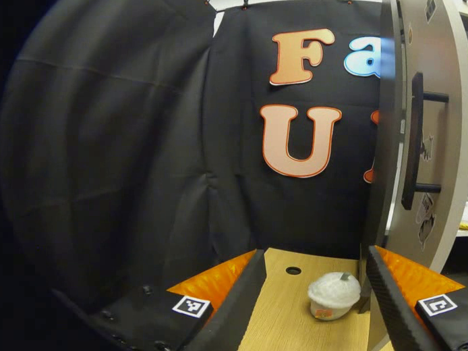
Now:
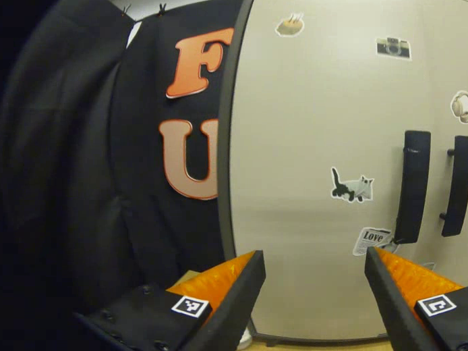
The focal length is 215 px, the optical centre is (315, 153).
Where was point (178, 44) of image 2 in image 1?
[275, 38]
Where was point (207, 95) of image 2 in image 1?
[311, 86]
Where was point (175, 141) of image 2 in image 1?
[279, 124]
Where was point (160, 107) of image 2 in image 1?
[260, 93]
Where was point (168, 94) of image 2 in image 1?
[272, 82]
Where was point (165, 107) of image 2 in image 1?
[266, 93]
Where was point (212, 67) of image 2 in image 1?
[314, 62]
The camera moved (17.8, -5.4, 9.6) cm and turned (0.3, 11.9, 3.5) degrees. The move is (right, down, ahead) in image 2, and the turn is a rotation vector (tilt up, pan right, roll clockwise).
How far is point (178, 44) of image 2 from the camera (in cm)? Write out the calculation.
Same point in image 1: (275, 38)
Lens distortion: too large to triangulate
Depth ≈ 61.0 cm
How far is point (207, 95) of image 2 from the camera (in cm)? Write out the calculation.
Same point in image 1: (311, 86)
Lens distortion: too large to triangulate
Depth ≈ 62.9 cm
